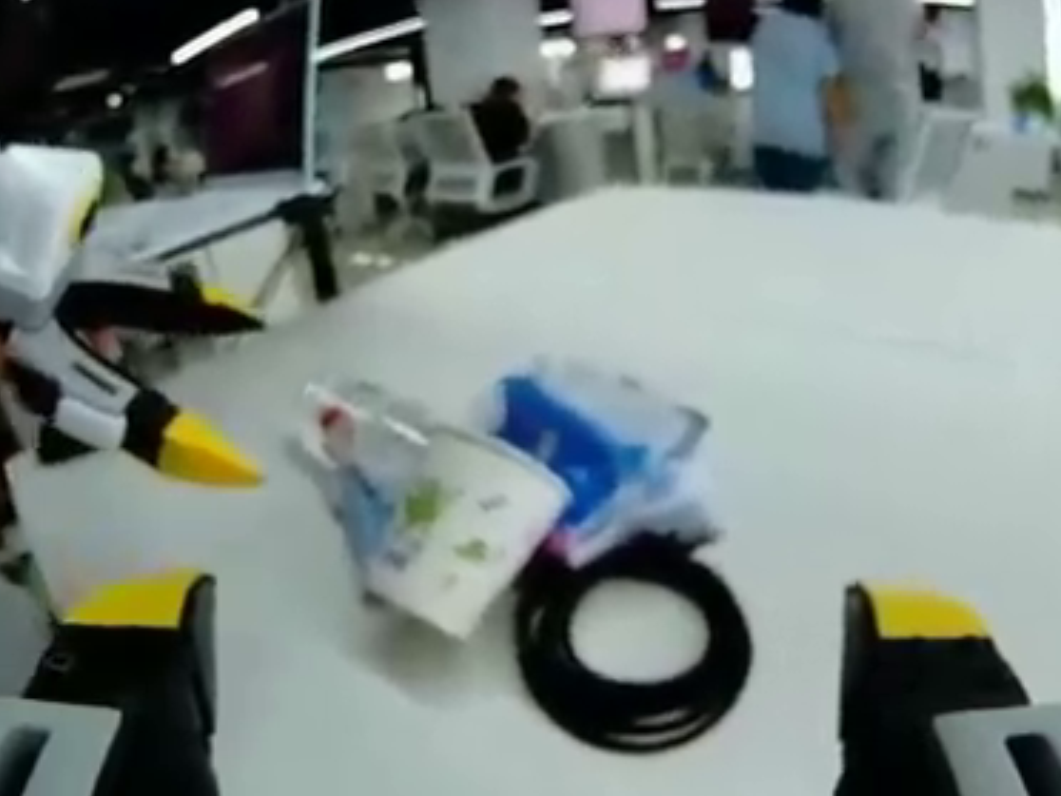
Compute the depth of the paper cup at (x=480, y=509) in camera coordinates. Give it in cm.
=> About 24.6 cm from the camera.
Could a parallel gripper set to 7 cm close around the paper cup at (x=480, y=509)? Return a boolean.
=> True
